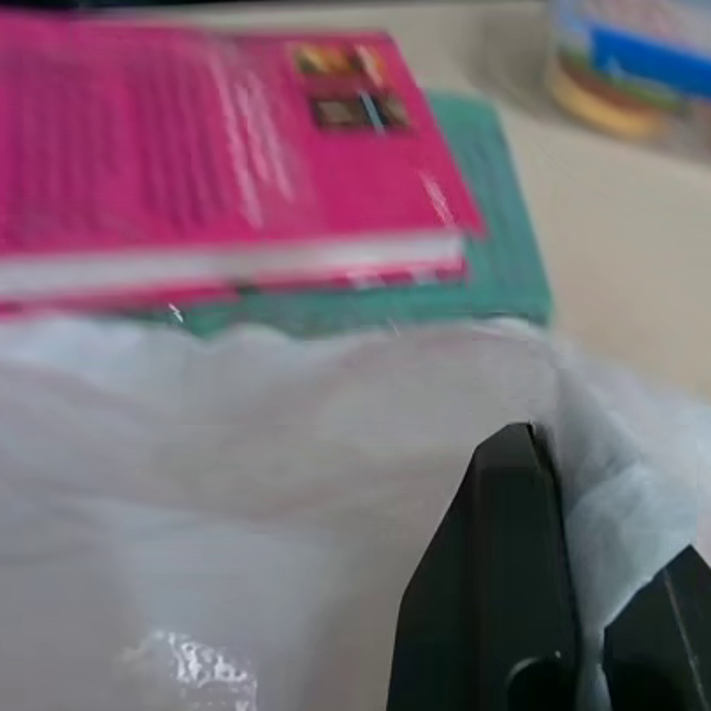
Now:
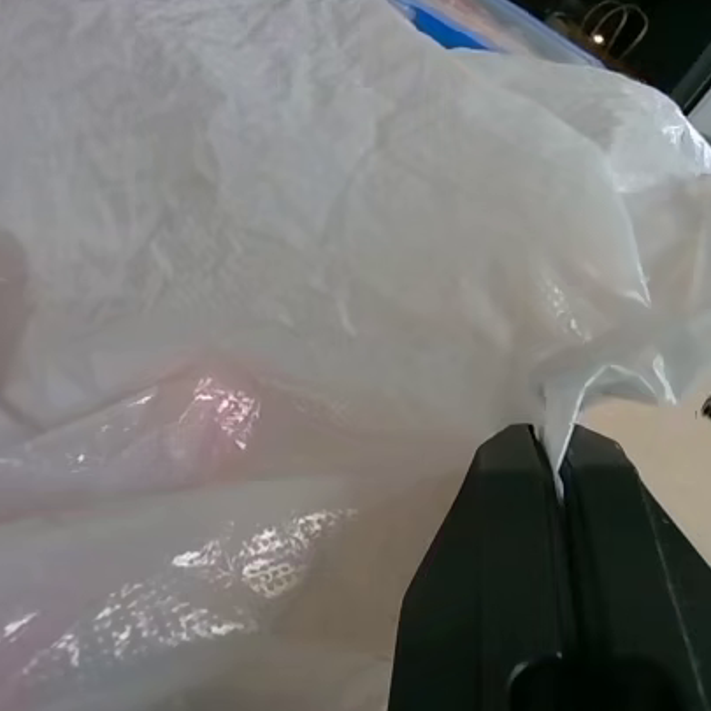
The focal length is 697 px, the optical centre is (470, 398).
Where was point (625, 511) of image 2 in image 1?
on the gripper
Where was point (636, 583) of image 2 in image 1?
on the gripper
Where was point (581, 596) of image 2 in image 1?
on the gripper
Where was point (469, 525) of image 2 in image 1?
on the gripper
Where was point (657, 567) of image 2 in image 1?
on the gripper
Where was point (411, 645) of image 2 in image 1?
on the gripper
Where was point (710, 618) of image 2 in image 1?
on the gripper
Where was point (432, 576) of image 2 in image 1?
on the gripper
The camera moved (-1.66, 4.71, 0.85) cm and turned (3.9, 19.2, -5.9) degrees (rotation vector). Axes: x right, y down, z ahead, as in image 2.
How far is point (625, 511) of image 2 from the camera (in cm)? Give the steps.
In image 1: it moves with the camera, so can't triangulate
Estimated depth ~ 7.1 cm
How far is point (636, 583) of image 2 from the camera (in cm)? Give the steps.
In image 1: it moves with the camera, so can't triangulate
Estimated depth ~ 6.3 cm
